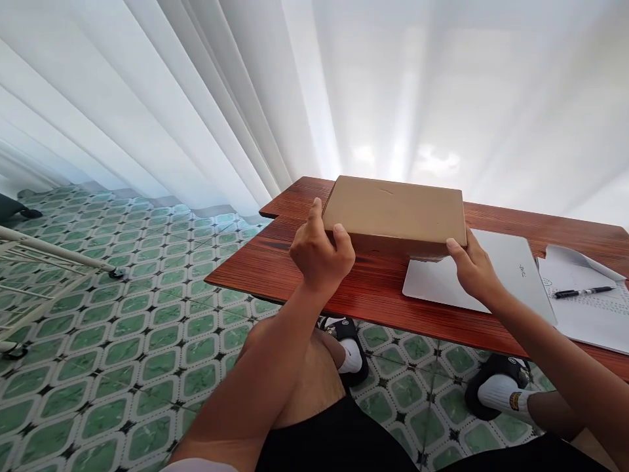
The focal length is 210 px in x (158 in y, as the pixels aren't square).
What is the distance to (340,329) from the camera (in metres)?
0.717

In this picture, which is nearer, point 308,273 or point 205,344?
point 308,273

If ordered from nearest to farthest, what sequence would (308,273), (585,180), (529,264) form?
(308,273), (529,264), (585,180)

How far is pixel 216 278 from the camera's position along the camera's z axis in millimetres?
459

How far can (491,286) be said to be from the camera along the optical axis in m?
0.200

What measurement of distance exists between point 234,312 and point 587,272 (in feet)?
3.660

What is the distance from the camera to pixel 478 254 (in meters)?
0.227

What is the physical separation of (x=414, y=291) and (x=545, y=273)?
0.310 meters

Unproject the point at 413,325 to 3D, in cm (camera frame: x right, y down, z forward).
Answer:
(15.8, 19.6, 30.8)

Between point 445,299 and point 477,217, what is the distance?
1.141 feet

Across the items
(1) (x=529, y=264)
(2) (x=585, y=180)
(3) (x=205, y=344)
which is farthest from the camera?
(3) (x=205, y=344)

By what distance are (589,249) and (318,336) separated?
2.250 ft

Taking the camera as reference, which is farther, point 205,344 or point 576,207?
point 205,344

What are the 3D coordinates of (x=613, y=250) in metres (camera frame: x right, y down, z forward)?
(0.724, 0.050, 0.314)

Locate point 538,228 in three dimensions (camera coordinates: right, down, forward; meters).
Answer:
(0.607, -0.030, 0.418)

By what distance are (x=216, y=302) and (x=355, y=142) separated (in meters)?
0.951

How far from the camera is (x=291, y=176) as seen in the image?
28.41 inches

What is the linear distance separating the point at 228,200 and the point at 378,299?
3.061 feet

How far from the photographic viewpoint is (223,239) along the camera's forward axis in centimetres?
128.6

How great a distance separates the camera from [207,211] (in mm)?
1242

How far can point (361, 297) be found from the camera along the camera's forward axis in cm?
36.7

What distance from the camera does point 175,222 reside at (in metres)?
1.447

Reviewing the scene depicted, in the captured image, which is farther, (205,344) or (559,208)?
(205,344)
